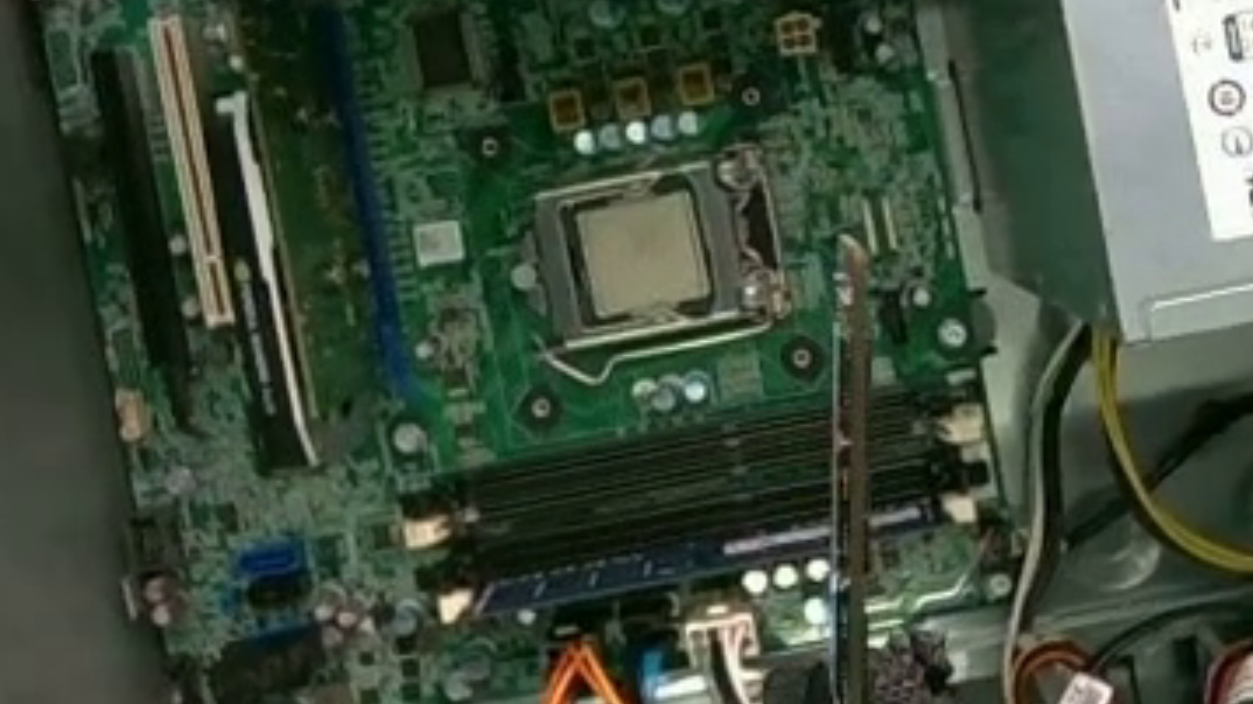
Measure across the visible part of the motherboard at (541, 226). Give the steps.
True span ≈ 24.3 cm
Opposite edges: (98, 301), (944, 159)
Span in pixels = √((944 − 98)² + (301 − 159)²) = 858 px
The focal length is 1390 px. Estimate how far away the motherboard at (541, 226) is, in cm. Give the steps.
Distance from the camera = focal length × true span / span in pixels = 1390 × 24.3 / 858 = 39.4 cm
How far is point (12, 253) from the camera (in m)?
0.361
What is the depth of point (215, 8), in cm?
38.9
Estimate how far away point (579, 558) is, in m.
0.385
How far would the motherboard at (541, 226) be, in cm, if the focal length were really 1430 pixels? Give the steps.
Distance from the camera = focal length × true span / span in pixels = 1430 × 24.3 / 858 = 40.5 cm
